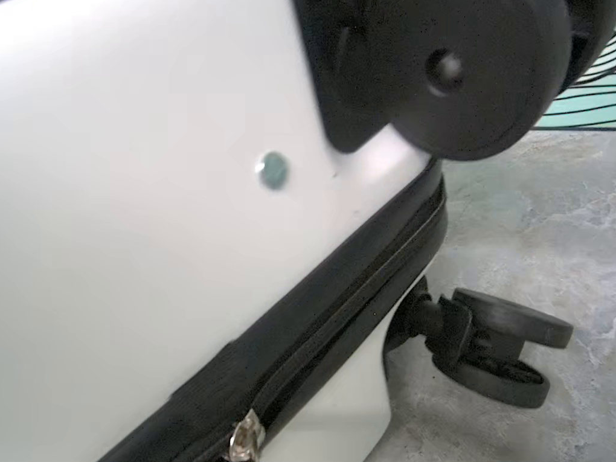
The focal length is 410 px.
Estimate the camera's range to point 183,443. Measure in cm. 9.8 cm
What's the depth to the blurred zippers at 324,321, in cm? 12.9 cm
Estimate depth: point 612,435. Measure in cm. 21.8 cm
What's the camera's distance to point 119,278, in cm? 8.5 cm
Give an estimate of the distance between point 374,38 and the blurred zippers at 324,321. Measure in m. 0.076 m
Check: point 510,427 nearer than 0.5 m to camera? yes
